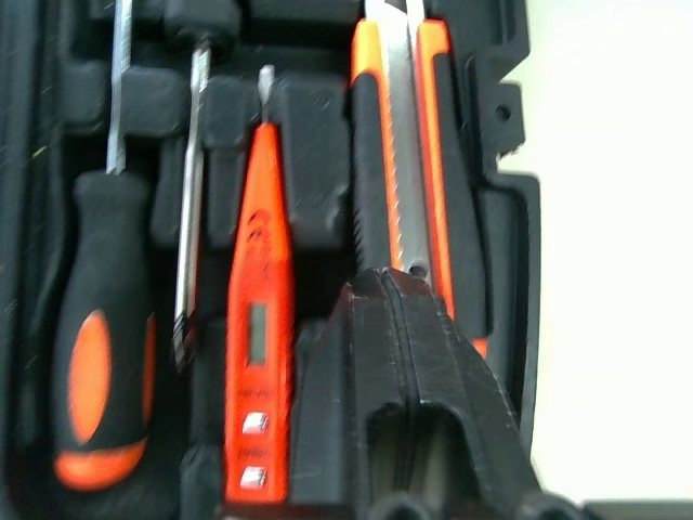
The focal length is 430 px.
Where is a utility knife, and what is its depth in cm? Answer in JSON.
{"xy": [407, 163], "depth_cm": 12.6}
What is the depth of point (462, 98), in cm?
12.9
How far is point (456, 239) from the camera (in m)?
0.120
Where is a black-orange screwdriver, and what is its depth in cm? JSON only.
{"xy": [101, 359], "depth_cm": 10.6}
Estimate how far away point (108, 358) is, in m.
0.107
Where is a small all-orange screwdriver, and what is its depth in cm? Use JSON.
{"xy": [258, 314], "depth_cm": 11.4}
